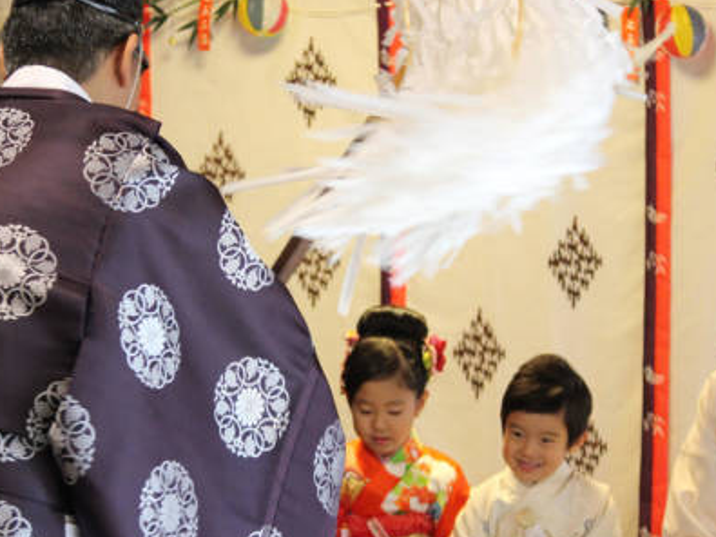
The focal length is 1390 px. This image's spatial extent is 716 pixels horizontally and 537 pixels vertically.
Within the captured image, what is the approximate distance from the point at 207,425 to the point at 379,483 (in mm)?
2417

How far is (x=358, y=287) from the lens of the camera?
17.4ft

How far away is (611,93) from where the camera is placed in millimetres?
2074

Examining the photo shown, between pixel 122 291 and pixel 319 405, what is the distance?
13.7 inches

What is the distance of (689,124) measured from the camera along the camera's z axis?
16.9 feet

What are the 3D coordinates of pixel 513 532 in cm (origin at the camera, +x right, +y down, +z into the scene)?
(45, 76, 406)

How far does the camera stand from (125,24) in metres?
1.91

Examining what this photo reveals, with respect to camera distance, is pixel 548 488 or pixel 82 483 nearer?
pixel 82 483

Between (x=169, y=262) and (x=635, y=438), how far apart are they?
3730 mm

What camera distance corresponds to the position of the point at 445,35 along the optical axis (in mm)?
2045

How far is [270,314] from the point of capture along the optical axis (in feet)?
6.11

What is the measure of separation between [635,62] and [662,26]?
116 inches

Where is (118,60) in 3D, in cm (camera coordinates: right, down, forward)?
(-33, -29, 192)

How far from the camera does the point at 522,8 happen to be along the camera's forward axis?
6.70 feet

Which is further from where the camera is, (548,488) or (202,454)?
(548,488)

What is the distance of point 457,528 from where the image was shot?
13.3 feet

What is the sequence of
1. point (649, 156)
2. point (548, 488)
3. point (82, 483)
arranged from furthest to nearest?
point (649, 156) > point (548, 488) > point (82, 483)

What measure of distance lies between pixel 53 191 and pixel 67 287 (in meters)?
0.13

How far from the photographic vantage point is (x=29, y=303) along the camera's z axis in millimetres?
1720

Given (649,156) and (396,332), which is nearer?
(396,332)

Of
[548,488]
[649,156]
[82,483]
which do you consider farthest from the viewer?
[649,156]

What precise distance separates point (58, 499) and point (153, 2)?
3.71 metres

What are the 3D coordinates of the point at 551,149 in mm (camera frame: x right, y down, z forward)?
(269, -165, 1957)
